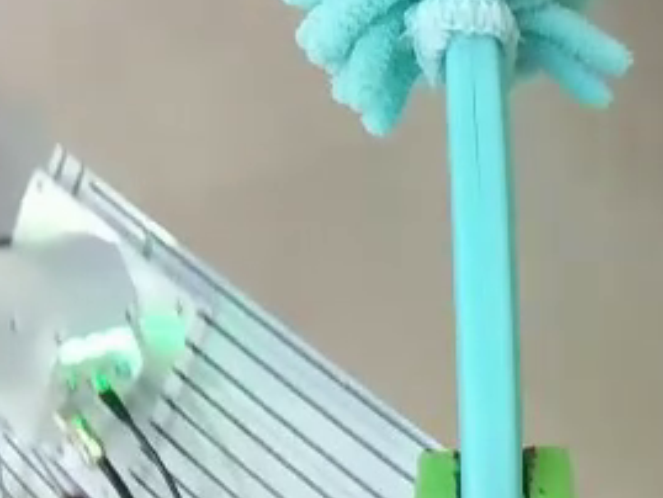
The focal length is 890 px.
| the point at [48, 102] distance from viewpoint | 0.644 metres |
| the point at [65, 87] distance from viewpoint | 0.633 metres |
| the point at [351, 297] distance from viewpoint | 0.515 metres |
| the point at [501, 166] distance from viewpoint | 0.128 metres |
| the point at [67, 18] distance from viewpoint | 0.630 metres |
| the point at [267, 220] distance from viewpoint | 0.544 metres |
